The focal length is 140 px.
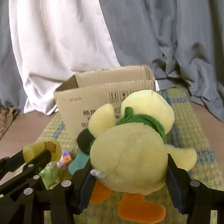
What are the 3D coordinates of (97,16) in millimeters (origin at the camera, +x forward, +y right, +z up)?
(459, -70, 388)

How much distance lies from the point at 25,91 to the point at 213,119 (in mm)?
717

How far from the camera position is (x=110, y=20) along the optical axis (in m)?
0.448

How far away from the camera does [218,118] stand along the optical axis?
340mm

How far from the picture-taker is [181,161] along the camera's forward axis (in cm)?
10.9

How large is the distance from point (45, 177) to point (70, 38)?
464 millimetres

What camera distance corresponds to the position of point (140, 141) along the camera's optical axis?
0.319 ft

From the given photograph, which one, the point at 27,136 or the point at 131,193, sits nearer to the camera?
the point at 131,193

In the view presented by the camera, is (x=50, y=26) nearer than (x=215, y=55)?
No

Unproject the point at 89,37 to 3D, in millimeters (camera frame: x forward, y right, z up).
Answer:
(465, -94, 281)

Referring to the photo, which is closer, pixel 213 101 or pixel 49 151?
pixel 49 151

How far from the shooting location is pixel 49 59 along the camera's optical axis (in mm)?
465

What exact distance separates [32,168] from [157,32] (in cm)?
50.3

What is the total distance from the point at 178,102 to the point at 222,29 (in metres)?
0.311

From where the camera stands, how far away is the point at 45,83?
0.541 m

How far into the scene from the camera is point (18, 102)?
73.6 cm

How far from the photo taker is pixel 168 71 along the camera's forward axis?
50.1cm
